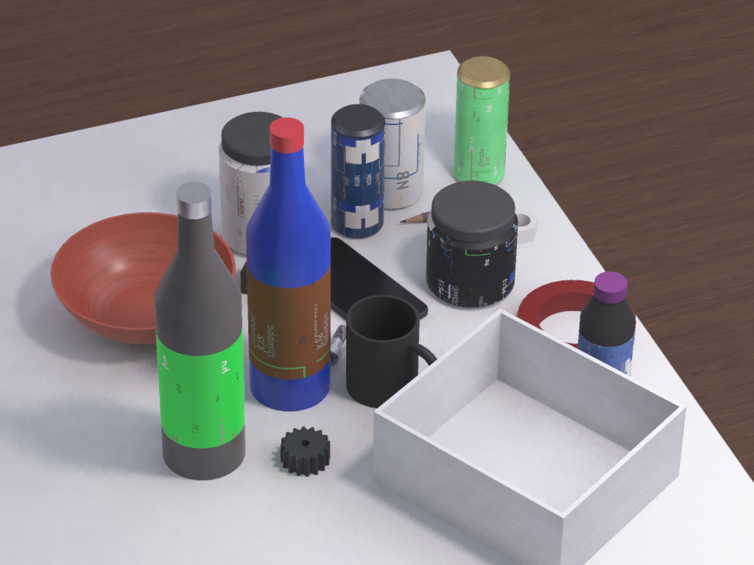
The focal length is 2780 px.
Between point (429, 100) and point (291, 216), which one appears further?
point (429, 100)

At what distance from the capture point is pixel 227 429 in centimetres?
248.8

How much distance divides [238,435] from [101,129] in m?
0.538

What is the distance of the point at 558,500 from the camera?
249.8 cm

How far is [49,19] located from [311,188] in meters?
1.818

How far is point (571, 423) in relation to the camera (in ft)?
8.452

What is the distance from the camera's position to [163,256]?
8.962 feet

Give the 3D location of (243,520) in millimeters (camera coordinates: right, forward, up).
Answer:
(-119, 2478, -212)

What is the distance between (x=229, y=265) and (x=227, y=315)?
10.78 inches

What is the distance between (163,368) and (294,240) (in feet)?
0.534

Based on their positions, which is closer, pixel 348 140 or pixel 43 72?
pixel 348 140

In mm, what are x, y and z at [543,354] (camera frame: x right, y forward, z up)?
(153, 2559, -66)

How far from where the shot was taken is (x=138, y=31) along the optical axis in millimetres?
4548

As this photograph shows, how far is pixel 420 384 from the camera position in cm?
250.3

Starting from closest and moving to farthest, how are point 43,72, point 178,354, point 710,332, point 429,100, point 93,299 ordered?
point 178,354
point 93,299
point 429,100
point 710,332
point 43,72

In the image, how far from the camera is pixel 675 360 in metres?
3.938

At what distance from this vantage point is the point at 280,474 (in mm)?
2524
